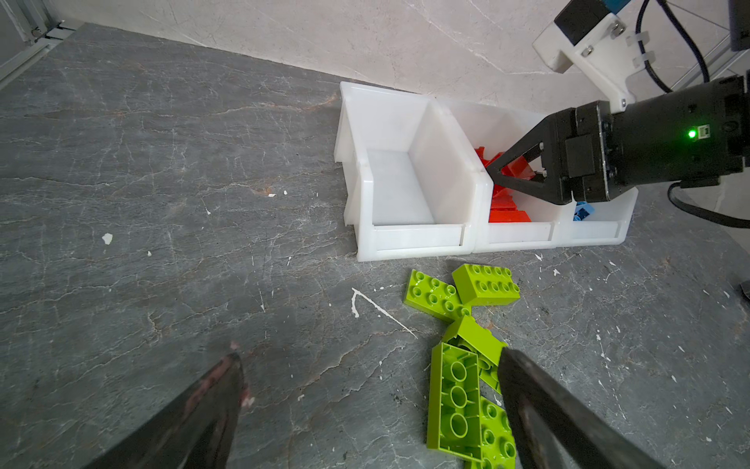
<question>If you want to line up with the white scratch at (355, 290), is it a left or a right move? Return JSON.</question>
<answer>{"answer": "left"}</answer>
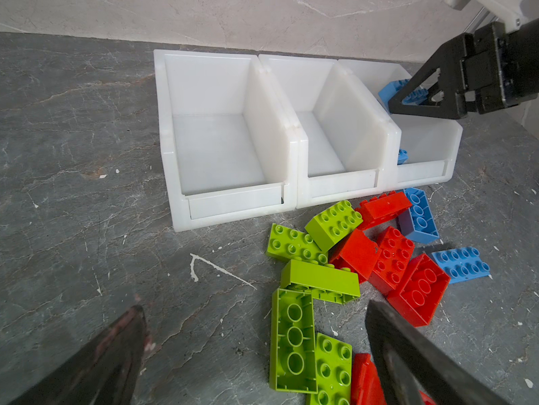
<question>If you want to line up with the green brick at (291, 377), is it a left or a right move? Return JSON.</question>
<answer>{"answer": "right"}</answer>
